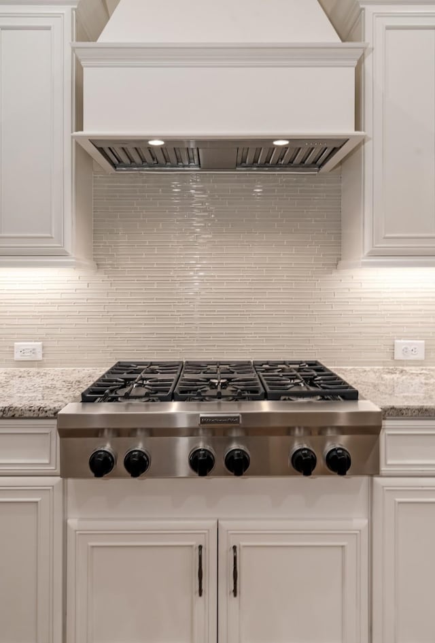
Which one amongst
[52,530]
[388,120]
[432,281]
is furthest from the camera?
[432,281]

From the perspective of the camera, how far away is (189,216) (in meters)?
2.09

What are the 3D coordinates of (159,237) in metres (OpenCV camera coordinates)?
(-0.26, -0.37, 2.09)

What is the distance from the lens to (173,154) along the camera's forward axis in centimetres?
188

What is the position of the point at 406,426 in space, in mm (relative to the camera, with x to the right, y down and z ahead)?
(576, 318, 1438)

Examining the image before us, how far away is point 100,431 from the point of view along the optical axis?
4.47 feet

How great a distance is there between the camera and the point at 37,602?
1.43 metres

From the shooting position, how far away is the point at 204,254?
2.10 metres

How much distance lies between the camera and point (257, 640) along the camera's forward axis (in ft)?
4.69

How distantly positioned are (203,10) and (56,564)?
192cm

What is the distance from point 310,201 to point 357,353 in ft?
2.31

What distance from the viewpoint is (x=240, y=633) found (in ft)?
4.70

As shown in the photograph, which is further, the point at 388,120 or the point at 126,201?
the point at 126,201

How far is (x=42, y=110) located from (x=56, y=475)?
1.28 m

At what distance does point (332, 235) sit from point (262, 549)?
1316 millimetres

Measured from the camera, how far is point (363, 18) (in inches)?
67.6

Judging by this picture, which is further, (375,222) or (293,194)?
(293,194)

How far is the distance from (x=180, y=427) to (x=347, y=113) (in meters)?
1.20

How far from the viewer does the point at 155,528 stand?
55.8 inches

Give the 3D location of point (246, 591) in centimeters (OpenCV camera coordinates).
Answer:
(9, 82, 143)

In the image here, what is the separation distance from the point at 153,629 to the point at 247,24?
2.03 meters

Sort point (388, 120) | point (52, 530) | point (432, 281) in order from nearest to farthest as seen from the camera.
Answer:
point (52, 530) < point (388, 120) < point (432, 281)

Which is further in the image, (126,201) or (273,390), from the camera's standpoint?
(126,201)
